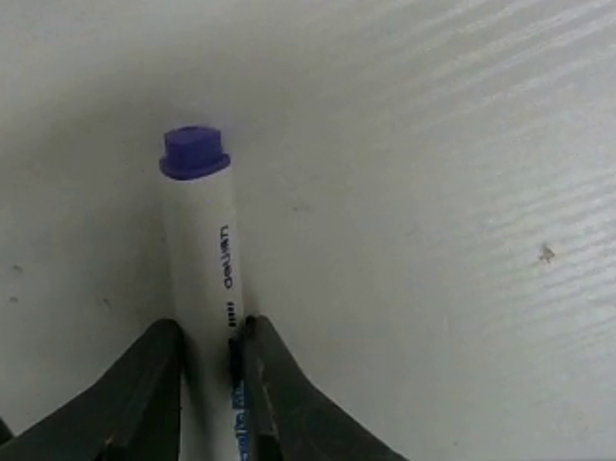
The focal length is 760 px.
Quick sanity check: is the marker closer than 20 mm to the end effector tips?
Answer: No
